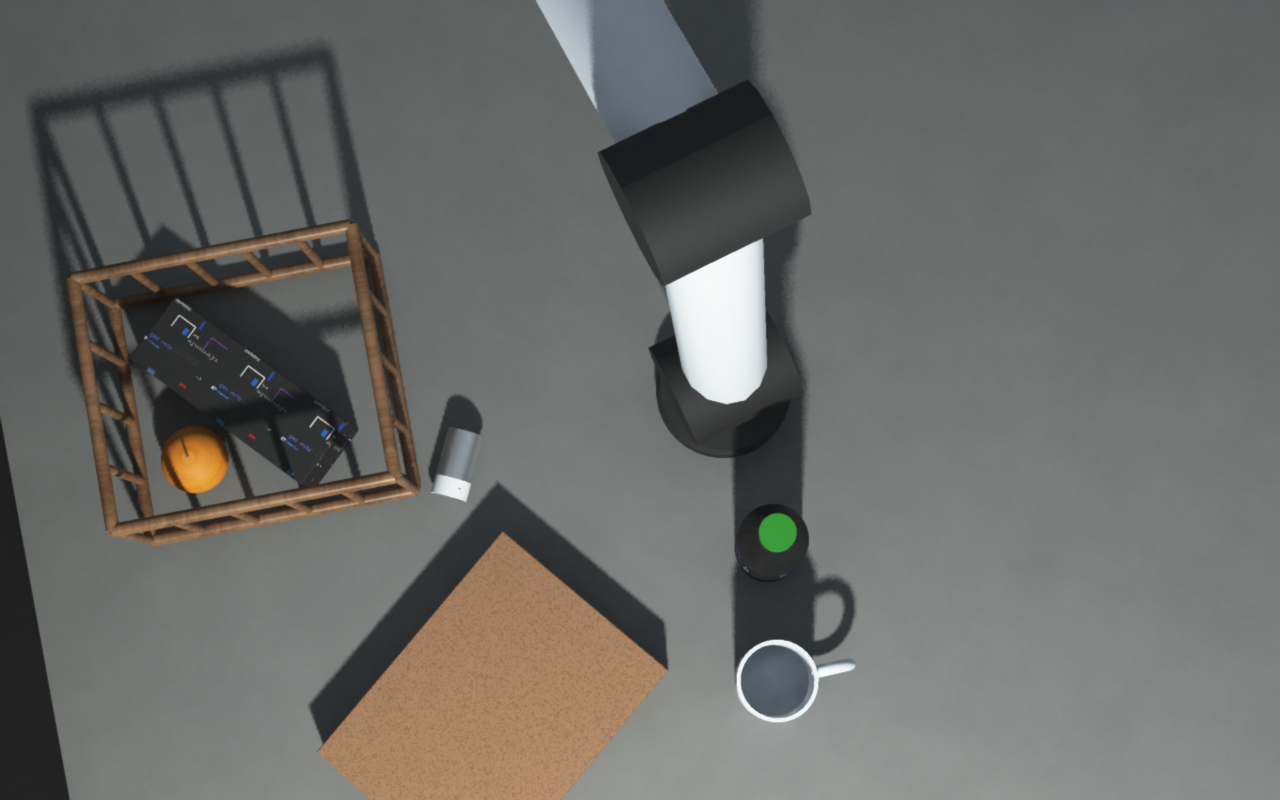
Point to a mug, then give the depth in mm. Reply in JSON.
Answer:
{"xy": [781, 679], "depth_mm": 1942}

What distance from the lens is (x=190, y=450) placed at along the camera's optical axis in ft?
6.33

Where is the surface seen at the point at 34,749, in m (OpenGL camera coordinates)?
(-0.523, -0.302, -1.876)

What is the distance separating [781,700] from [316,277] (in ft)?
1.88

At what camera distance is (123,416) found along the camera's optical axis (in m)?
1.94

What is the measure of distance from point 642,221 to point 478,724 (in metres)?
0.74

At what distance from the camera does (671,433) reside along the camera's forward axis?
1.97 metres

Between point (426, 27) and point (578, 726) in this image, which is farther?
point (426, 27)

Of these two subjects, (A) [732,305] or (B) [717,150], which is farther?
(A) [732,305]

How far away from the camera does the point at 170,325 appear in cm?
193.2

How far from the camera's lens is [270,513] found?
1.96 m

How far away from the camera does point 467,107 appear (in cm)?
201.9

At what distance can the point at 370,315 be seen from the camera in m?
1.85

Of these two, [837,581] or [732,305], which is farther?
[837,581]

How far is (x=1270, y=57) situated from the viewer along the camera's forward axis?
79.01 inches

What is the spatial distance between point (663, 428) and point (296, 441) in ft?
1.08

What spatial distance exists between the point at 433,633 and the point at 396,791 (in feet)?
0.46

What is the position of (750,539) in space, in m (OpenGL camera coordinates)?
(0.091, -0.115, -1.797)
